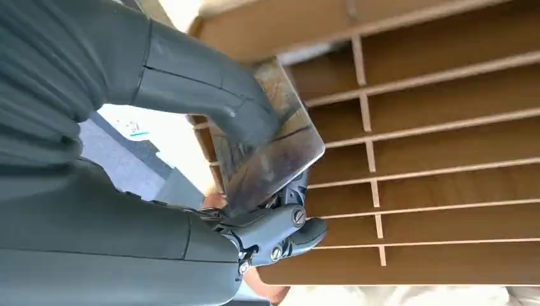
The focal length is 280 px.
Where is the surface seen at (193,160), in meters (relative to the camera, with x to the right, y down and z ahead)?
(-0.095, 0.007, 0.341)

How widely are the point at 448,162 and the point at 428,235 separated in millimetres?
58

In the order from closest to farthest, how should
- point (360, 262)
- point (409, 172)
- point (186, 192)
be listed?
point (409, 172), point (360, 262), point (186, 192)

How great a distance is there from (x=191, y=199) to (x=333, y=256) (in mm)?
1283

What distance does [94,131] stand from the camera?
4.986 ft

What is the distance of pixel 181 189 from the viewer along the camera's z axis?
138.5cm

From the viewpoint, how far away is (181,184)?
1.395m

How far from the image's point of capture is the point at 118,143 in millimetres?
1586

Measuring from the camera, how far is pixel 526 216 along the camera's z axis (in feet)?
0.569

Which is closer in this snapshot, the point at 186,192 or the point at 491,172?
the point at 491,172

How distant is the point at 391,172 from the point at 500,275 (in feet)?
0.366

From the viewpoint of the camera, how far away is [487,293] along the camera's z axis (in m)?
0.646

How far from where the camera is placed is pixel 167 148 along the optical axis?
0.325m

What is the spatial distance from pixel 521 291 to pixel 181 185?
4.281 ft

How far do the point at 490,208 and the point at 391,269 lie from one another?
7.9cm

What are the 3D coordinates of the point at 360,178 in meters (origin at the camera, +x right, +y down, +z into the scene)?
(0.055, 0.014, 0.170)

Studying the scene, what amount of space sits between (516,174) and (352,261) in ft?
0.403

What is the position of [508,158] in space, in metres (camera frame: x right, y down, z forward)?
(0.129, 0.002, 0.148)

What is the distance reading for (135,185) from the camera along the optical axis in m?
1.984

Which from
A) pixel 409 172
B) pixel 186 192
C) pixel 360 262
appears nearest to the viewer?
pixel 409 172

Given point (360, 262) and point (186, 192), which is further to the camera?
point (186, 192)

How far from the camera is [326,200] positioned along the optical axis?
198 mm

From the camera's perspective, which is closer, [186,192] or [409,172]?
[409,172]
